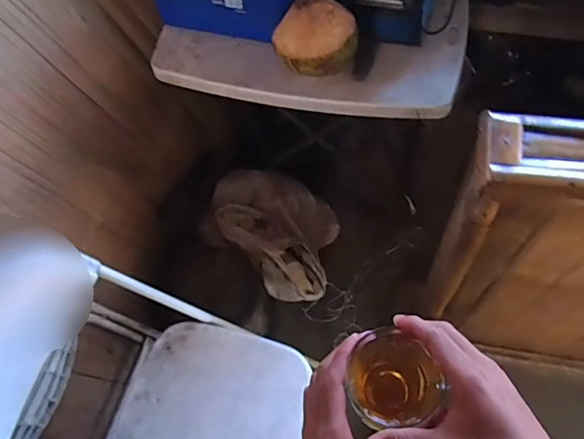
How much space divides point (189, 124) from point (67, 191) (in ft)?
1.563

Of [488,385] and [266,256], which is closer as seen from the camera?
[488,385]

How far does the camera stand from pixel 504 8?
127.3cm

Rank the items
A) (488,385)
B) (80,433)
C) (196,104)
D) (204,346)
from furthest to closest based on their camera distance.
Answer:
(196,104) → (80,433) → (204,346) → (488,385)

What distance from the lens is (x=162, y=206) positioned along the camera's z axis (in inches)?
57.06

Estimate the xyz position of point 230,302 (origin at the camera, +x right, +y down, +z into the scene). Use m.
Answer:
(-0.162, 0.227, 1.301)

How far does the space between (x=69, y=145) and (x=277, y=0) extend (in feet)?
1.928

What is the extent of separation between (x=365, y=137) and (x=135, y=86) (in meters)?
0.696

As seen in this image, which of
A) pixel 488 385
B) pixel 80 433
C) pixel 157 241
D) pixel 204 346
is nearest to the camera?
pixel 488 385

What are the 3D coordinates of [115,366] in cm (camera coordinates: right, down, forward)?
(-45.6, 38.7, 127.9)

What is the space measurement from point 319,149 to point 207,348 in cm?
69.4

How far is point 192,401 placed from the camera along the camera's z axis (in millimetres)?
1025

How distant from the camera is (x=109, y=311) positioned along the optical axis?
1.187m

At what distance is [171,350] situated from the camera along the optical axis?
1.079 metres

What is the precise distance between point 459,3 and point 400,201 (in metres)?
0.634

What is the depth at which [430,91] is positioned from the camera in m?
1.075

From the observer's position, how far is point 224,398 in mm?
1009

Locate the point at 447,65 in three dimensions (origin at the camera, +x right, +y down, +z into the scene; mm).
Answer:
(378, -370, 1107)

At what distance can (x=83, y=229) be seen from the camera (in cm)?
119.2

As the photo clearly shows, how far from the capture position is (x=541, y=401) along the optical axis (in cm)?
117.4

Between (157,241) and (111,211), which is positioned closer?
(111,211)

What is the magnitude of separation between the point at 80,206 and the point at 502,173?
996mm

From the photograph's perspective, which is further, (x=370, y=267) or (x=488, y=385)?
(x=370, y=267)
